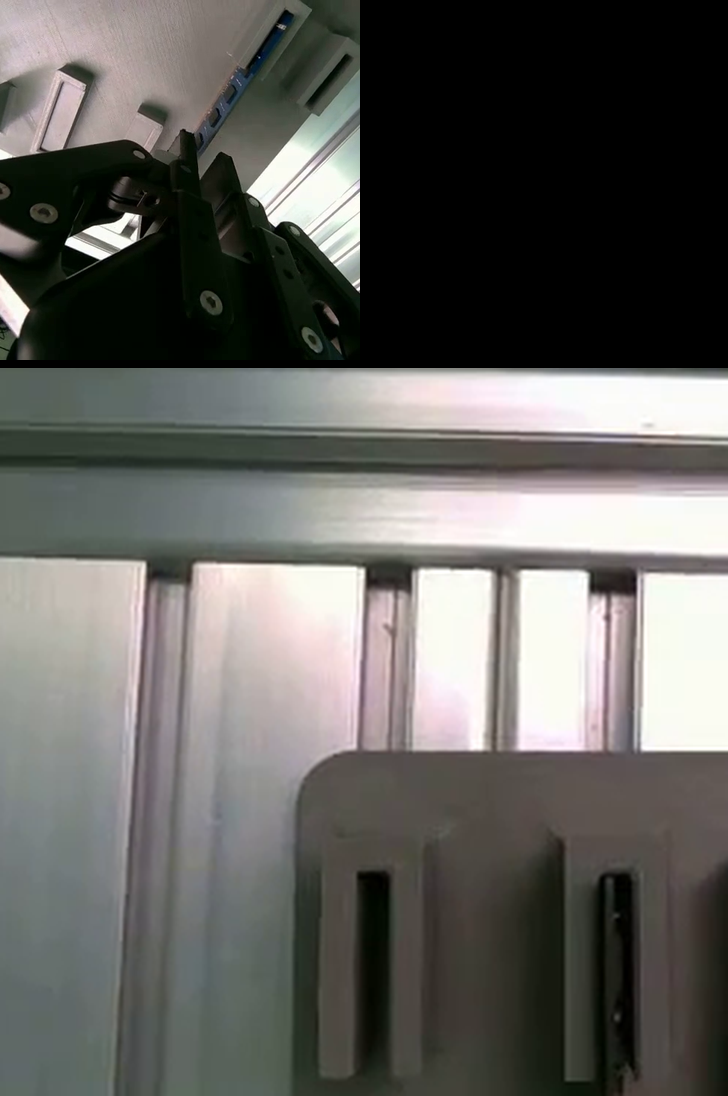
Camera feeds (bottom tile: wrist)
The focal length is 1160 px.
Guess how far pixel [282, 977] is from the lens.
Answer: 200 millimetres
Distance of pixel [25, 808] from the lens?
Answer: 208 millimetres
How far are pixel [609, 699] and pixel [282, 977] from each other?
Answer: 74 millimetres
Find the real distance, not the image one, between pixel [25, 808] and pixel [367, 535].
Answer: 76 millimetres
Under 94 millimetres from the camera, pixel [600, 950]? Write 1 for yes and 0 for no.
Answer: 0
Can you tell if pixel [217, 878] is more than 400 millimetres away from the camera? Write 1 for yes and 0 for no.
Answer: 0
